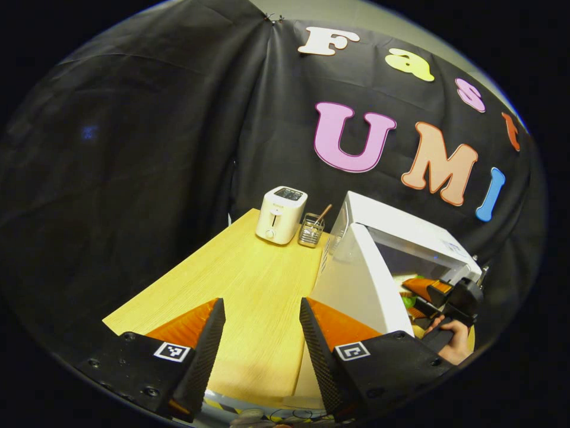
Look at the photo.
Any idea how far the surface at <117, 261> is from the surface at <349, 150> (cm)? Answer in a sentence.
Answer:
Going straight from the surface at <117, 261> to the surface at <349, 150> covers 90.7 cm.
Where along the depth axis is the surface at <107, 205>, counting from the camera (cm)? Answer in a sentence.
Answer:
The distance from the camera to the surface at <107, 205> is 31.3 cm.
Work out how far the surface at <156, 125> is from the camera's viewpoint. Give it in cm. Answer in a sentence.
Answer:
From the lens, the surface at <156, 125> is about 37.3 cm away.
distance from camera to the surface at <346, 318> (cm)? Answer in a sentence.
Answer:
Looking through the camera, the surface at <346, 318> is about 10.5 cm away.
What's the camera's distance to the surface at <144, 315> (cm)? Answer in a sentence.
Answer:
Looking through the camera, the surface at <144, 315> is about 23.1 cm away.
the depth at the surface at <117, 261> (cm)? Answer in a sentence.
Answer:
The surface at <117, 261> is at a depth of 36.6 cm.
